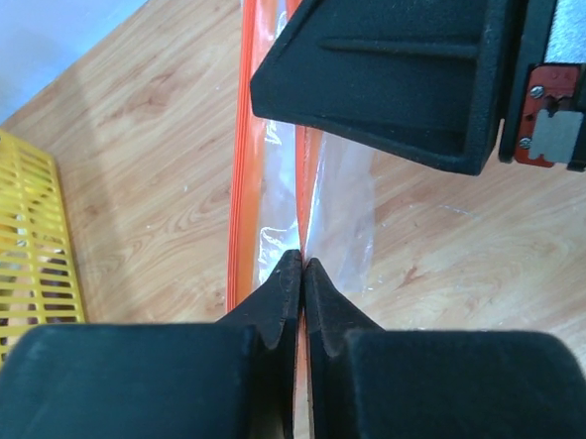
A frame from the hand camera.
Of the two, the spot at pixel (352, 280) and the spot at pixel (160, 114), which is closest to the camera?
The spot at pixel (352, 280).
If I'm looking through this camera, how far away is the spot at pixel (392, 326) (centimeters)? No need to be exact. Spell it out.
Thirty-three centimetres.
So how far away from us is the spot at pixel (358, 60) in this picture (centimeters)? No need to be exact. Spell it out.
Ten centimetres.
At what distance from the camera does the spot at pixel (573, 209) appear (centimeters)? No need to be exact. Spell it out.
Thirty centimetres.
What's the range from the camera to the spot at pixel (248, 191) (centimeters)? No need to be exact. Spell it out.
Fourteen centimetres.
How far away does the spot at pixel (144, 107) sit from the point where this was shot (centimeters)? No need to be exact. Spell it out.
Fifty centimetres.
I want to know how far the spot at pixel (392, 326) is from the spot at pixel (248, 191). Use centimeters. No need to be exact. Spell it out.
Twenty-four centimetres.
